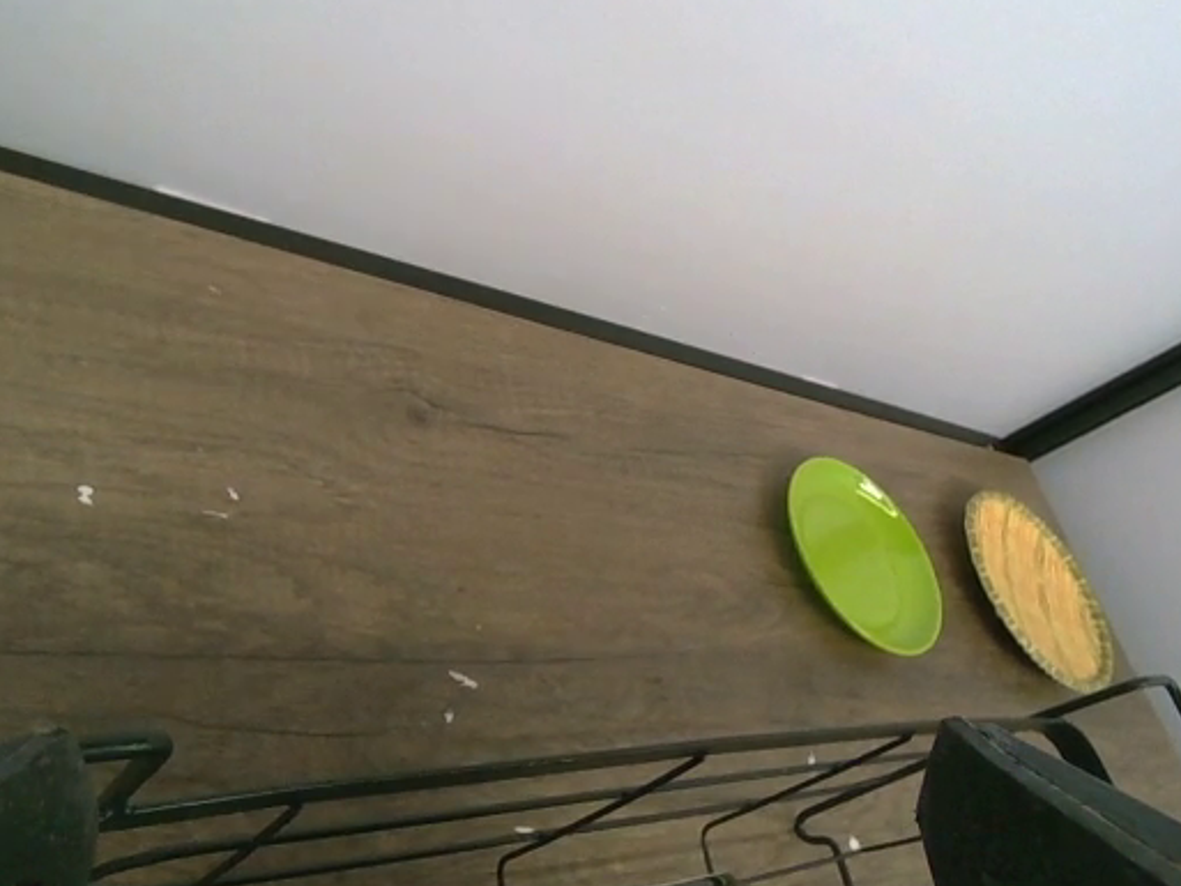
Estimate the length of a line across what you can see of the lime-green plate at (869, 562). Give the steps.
Physical span ≈ 15.1 cm
Opposite edges: (810, 459), (917, 652)
Apparent span = √((917 − 810)² + (652 − 459)²) = 221 px
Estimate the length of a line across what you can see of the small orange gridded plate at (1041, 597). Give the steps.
Physical span ≈ 17.7 cm
Opposite edges: (983, 493), (1094, 689)
Apparent span = √((1094 − 983)² + (689 − 493)²) = 225 px
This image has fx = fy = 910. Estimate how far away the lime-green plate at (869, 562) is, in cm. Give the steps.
Depth = focal length × physical span ÷ apparent span = 910 × 15.1 ÷ 221 = 62.2 cm
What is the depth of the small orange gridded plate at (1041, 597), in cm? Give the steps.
Depth = focal length × physical span ÷ apparent span = 910 × 17.7 ÷ 225 = 71.6 cm
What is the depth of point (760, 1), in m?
0.456
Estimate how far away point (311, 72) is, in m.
0.443
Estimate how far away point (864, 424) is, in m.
0.766
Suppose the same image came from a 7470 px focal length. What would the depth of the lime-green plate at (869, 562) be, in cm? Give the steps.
Depth = focal length × physical span ÷ apparent span = 7470 × 15.1 ÷ 221 = 510.4 cm
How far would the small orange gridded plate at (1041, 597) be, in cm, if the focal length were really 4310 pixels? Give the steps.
Depth = focal length × physical span ÷ apparent span = 4310 × 17.7 ÷ 225 = 339.1 cm
